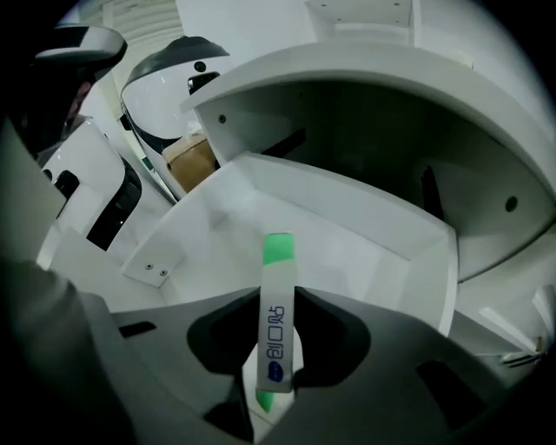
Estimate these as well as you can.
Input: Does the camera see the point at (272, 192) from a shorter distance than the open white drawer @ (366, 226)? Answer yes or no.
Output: no
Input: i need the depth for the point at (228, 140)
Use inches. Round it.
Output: 8
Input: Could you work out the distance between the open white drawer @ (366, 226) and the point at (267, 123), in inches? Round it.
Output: 11
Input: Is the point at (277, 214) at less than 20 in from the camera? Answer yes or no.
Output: yes
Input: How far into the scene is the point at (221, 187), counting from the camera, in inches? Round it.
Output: 9
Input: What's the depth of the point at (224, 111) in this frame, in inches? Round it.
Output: 7
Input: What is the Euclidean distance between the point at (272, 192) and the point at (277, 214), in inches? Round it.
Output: 2
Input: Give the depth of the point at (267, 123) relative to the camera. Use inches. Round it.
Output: 9
